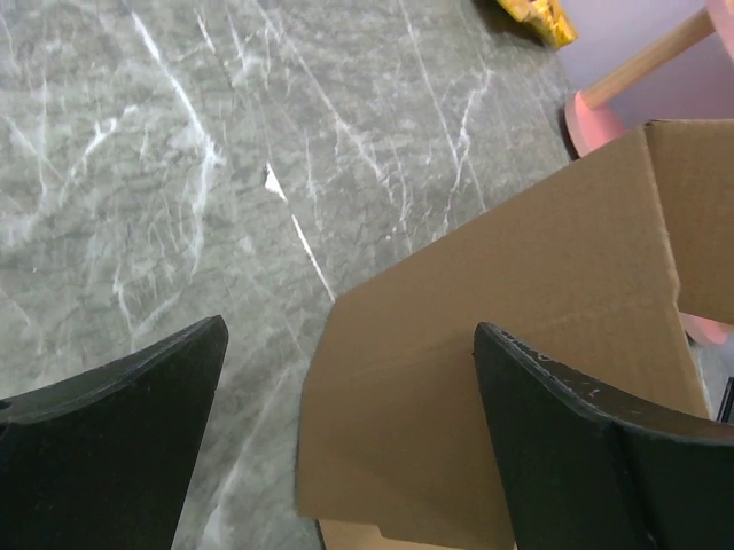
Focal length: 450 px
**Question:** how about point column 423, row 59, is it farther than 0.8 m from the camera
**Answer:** Nope

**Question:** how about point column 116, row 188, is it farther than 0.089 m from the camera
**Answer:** Yep

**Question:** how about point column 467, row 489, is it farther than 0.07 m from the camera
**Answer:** Yep

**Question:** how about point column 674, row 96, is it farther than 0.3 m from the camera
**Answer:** Yep

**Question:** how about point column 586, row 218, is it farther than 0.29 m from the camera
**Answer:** Nope

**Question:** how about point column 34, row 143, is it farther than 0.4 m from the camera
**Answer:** Nope

